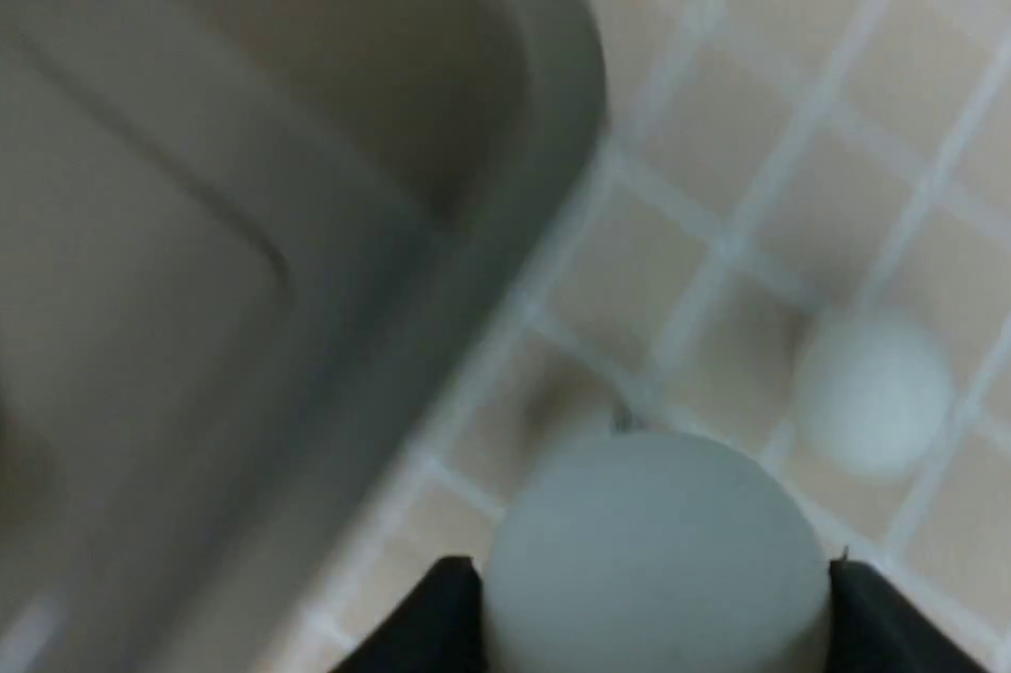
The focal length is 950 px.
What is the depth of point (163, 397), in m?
0.245
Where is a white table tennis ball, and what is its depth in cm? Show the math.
Location: (870, 379)
Endpoints: (803, 348), (940, 429)
Size in pixels = sqrt((940 - 803)^2 + (429 - 348)^2) = 159 px
True size ≈ 4.4 cm
Depth = focal length * true size / size in pixels = 950 * 4.4 / 159 = 26.3 cm
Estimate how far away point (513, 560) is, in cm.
10.2
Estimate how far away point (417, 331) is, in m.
0.160
